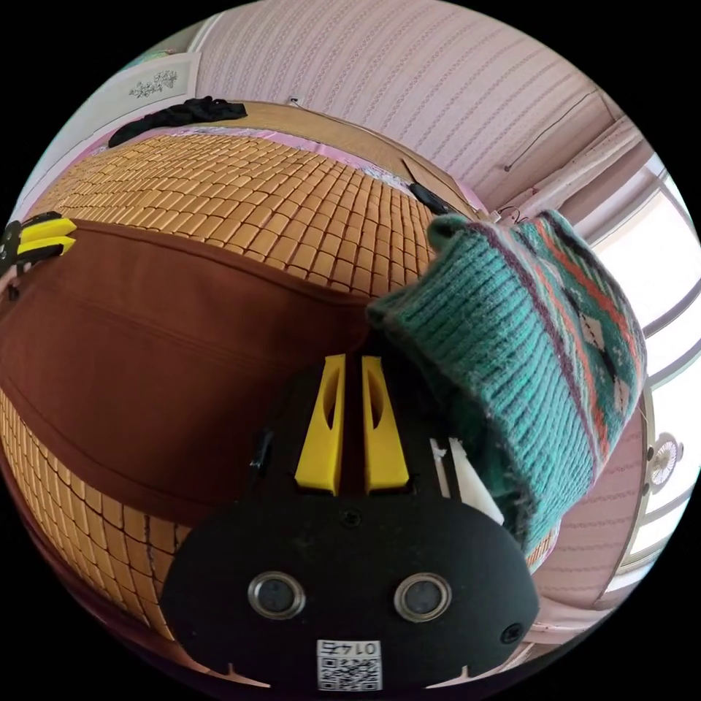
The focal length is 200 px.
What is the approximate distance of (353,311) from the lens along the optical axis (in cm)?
20.7

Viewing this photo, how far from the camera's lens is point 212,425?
0.137 metres
